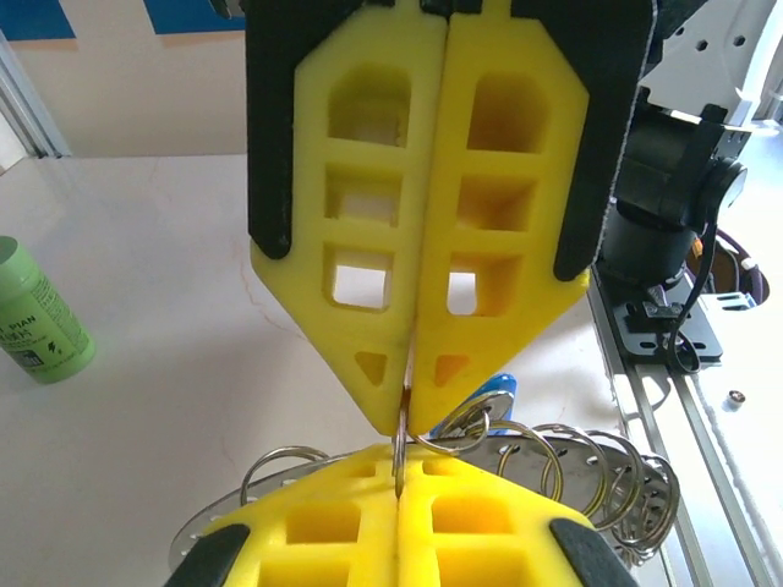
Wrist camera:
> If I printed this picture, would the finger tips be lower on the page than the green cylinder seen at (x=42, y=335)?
yes
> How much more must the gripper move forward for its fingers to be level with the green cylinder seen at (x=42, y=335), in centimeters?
22.4
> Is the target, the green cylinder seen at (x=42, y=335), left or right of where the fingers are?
left
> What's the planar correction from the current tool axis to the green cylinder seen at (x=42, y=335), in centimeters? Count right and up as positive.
[-25.5, -10.4]
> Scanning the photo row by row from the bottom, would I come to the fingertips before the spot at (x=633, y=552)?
no
